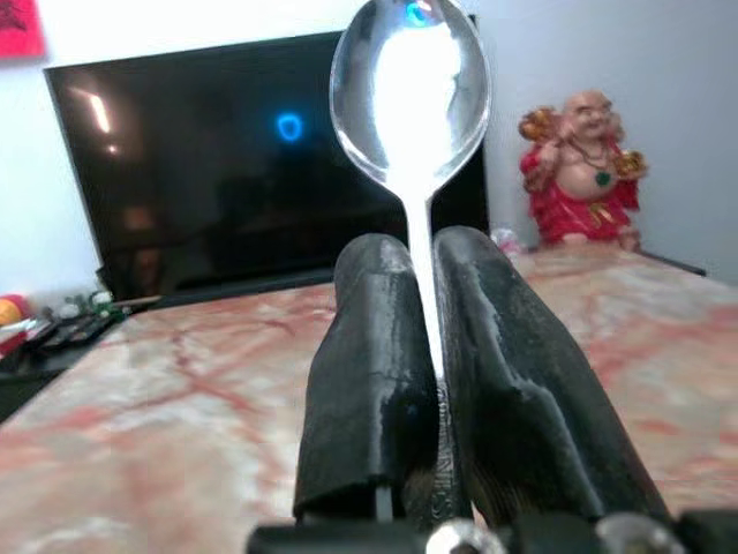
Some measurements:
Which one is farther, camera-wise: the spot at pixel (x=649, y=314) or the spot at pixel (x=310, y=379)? The spot at pixel (x=649, y=314)
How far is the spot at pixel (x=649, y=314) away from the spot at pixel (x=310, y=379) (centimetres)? 58.8 cm
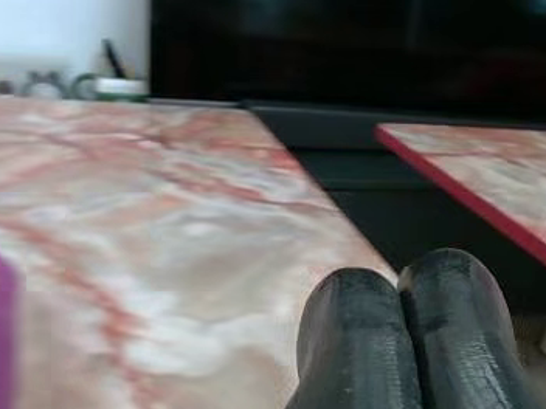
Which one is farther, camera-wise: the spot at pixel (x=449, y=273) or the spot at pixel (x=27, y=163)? The spot at pixel (x=27, y=163)
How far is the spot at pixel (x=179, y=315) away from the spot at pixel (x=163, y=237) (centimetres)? 10.7 cm
